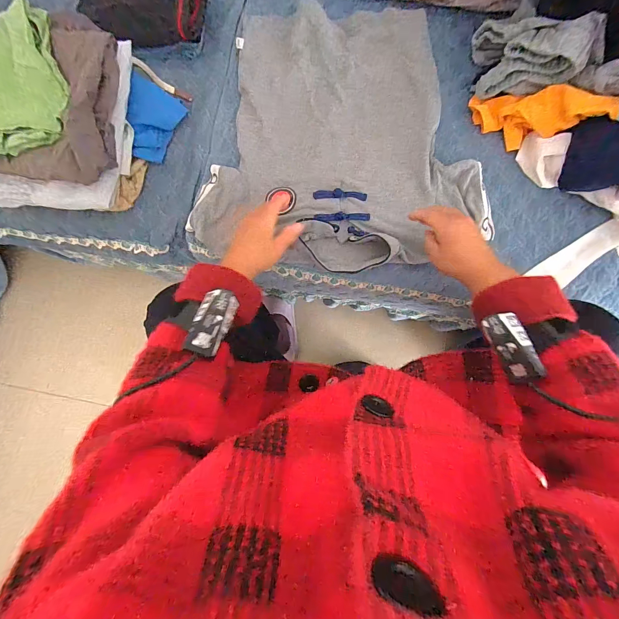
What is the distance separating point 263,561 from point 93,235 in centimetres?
59.3

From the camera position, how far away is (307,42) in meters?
0.547

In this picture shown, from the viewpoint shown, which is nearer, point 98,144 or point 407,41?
point 98,144

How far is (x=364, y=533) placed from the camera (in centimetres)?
14.9

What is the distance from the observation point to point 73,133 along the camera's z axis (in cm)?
43.6

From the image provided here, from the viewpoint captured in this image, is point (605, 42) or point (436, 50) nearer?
point (605, 42)

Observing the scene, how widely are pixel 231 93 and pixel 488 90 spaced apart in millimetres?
446

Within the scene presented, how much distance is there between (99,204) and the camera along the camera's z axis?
0.478 metres

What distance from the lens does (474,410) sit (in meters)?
0.441

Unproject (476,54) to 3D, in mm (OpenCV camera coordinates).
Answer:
(303, -463, 535)

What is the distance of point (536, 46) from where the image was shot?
424mm

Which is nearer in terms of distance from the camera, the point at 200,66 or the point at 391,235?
the point at 391,235

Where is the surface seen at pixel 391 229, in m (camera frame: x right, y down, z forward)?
(0.130, -0.128, 0.479)

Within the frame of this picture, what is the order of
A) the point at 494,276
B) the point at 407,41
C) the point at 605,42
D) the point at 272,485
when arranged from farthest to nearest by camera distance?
the point at 407,41 > the point at 605,42 > the point at 494,276 > the point at 272,485

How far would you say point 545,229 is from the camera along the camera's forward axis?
1.567 feet

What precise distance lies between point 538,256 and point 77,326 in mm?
1329

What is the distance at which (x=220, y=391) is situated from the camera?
328 millimetres

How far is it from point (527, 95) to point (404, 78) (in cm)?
19.7

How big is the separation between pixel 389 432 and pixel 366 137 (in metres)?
0.479

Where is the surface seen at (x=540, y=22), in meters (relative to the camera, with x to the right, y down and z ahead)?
(0.335, -0.414, 0.422)

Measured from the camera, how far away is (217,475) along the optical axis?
0.219 m

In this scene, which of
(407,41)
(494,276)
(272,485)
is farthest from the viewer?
(407,41)

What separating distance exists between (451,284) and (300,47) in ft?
1.646
